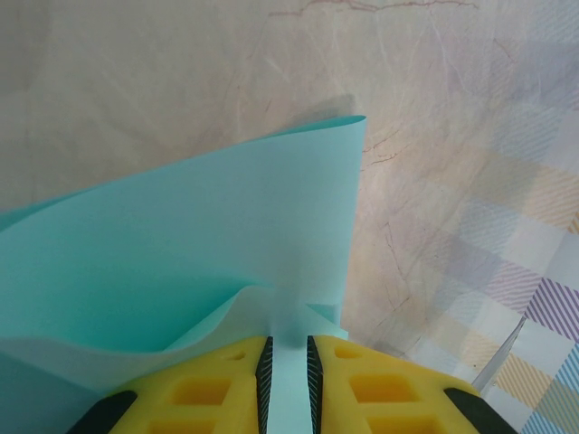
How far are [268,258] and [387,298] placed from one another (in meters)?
0.079

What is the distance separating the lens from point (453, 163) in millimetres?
130

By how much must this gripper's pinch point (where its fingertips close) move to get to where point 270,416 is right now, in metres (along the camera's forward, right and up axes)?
(0.014, -0.005, -0.025)

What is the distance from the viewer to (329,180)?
0.081 m

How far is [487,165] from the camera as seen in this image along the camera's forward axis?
156mm

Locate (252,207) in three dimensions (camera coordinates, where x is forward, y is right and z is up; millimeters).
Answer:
(69, -6, 2)

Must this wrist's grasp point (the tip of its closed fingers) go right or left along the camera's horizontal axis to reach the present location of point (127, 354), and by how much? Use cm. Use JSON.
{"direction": "left", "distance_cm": 2.9}

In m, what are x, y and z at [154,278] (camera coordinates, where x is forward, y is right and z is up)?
(0.061, -0.022, -0.010)

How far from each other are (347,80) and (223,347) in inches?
2.52

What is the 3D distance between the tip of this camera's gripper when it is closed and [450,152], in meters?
0.087

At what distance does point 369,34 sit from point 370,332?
10.9 centimetres

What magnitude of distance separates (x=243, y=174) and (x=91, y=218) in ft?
0.085

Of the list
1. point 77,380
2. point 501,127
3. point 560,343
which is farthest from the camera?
point 560,343

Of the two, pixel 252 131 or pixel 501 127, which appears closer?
pixel 252 131

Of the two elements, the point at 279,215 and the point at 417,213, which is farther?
the point at 417,213

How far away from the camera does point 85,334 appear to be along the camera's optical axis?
5.6 centimetres

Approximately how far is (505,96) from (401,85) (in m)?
0.078

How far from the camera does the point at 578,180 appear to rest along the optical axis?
370 mm

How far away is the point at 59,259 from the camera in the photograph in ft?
0.160

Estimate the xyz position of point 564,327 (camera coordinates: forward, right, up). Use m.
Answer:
(0.598, 0.476, -0.186)

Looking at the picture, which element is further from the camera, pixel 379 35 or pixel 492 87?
pixel 492 87

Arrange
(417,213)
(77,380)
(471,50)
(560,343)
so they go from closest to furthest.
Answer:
(77,380) < (471,50) < (417,213) < (560,343)

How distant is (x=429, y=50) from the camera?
9.0cm

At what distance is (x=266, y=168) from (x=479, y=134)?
0.106 metres

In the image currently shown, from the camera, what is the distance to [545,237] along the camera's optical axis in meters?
0.381

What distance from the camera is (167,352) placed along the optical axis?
0.224ft

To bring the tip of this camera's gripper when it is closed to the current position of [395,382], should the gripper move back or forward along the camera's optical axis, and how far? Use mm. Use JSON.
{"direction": "back", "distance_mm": 25}
